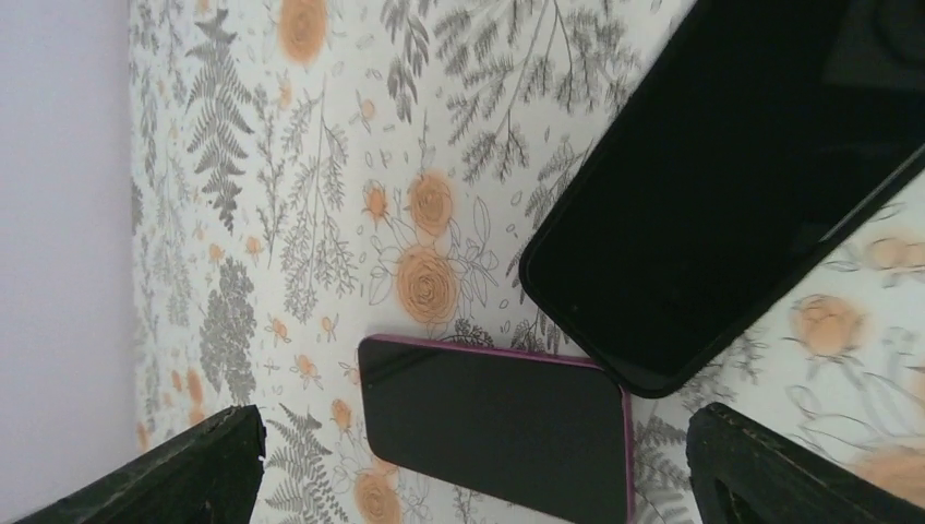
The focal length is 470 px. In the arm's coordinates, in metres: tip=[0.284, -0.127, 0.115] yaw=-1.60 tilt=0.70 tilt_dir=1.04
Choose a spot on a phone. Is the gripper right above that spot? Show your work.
Phone: pixel (502, 420)
Going straight down, the gripper lands at: (631, 329)
Gap right in the picture ≈ -0.058 m
Gap up in the picture ≈ -0.052 m
Picture right, in the arm's axes = (cos(yaw), sin(yaw)) = (cos(-1.60), sin(-1.60)) = (-0.029, -1.000)
Picture up, in the arm's axes = (-sin(yaw), cos(yaw)) = (1.000, -0.029)
Move = gap right · picture right + gap up · picture up = -0.058 · (-0.029, -1.000) + (-0.052) · (1.000, -0.029) = (-0.050, 0.060) m
Goal = tip + move = (0.284, -0.127) + (-0.050, 0.060) = (0.234, -0.067) m
Distance to move = √((-0.050)² + 0.060²) = 0.078 m
Lined up (within 0.02 m)? 0.078 ≥ 0.02, so no
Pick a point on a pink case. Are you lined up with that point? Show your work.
Pink case: pixel (569, 360)
Going straight down, the gripper lands at: (631, 329)
Gap right in the picture ≈ -0.026 m
Gap up in the picture ≈ -0.019 m
Picture right, in the arm's axes = (cos(yaw), sin(yaw)) = (cos(-1.60), sin(-1.60)) = (-0.029, -1.000)
Picture up, in the arm's axes = (-sin(yaw), cos(yaw)) = (1.000, -0.029)
Move = gap right · picture right + gap up · picture up = -0.026 · (-0.029, -1.000) + (-0.019) · (1.000, -0.029) = (-0.018, 0.027) m
Goal = tip + move = (0.284, -0.127) + (-0.018, 0.027) = (0.266, -0.100) m
Distance to move = √((-0.018)² + 0.027²) = 0.032 m
Lined up (within 0.02 m)? 0.032 ≥ 0.02, so no
